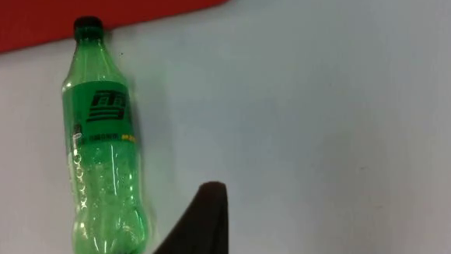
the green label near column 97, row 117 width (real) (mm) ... 57
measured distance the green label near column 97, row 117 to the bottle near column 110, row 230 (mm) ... 98
